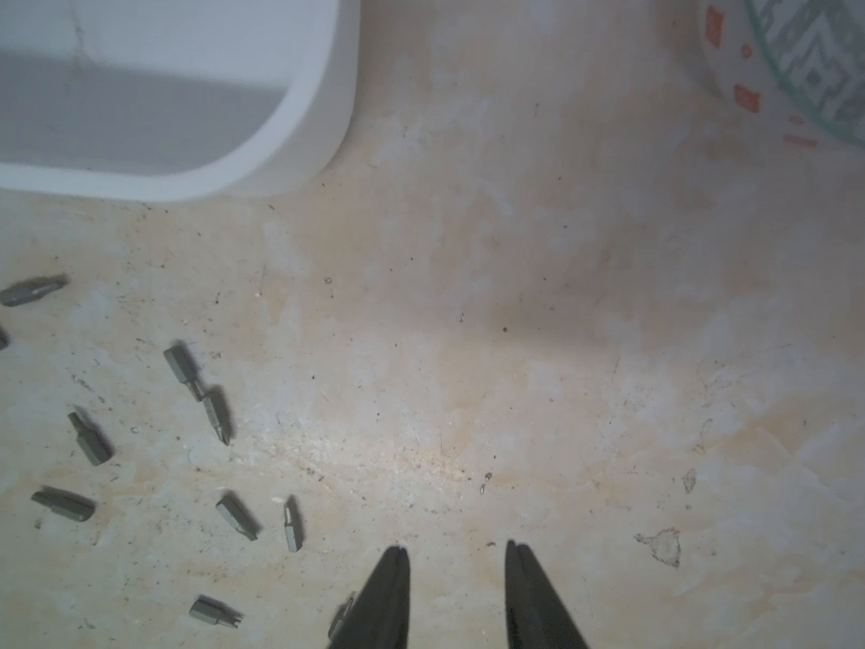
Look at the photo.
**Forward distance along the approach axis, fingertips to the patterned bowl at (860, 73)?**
9.9 centimetres

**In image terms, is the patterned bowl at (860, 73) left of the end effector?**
no

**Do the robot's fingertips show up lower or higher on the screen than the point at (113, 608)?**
higher

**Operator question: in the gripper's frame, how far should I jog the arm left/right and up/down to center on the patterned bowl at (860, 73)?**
right by 14.6 centimetres, up by 11.0 centimetres

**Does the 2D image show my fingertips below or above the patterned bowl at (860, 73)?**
below

